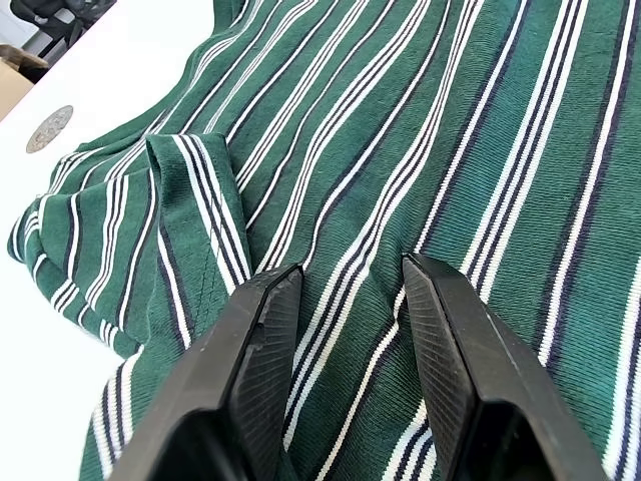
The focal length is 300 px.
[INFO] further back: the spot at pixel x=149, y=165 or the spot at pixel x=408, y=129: The spot at pixel x=149, y=165
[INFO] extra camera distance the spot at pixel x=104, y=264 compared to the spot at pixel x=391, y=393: 0.061 meters
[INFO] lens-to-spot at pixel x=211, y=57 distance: 0.202 meters
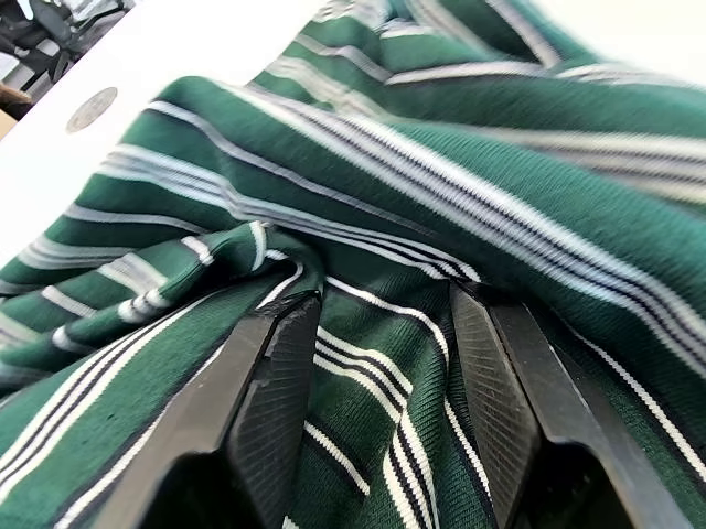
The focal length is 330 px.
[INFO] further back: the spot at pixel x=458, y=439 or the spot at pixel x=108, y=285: The spot at pixel x=108, y=285
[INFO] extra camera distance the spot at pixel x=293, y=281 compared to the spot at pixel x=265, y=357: 0.044 meters
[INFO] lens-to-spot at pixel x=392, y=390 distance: 0.093 meters
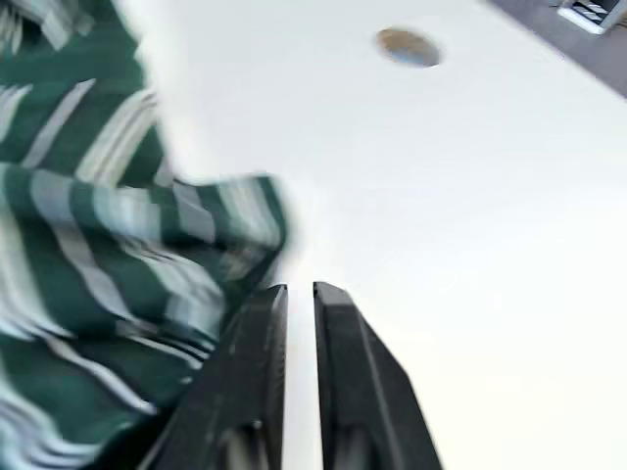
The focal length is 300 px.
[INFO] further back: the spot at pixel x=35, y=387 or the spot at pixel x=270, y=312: The spot at pixel x=35, y=387
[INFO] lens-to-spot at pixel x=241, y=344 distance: 0.067 meters
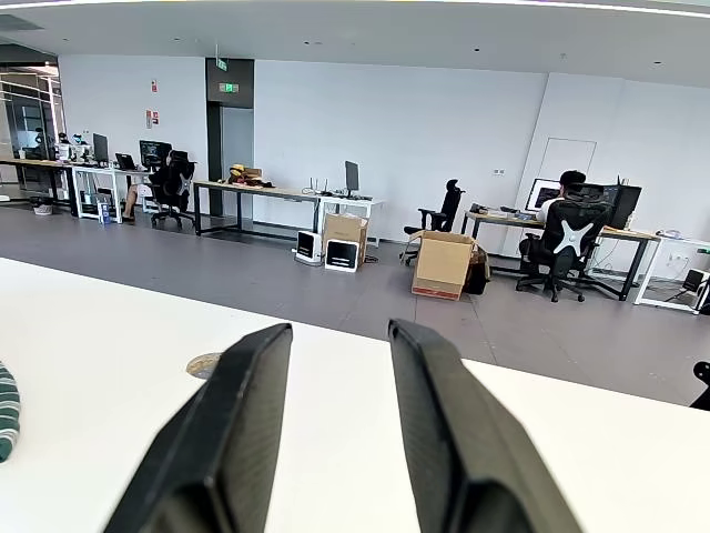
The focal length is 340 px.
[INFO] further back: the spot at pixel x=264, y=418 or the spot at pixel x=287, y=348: The spot at pixel x=287, y=348
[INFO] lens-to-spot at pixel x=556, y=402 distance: 0.396 meters
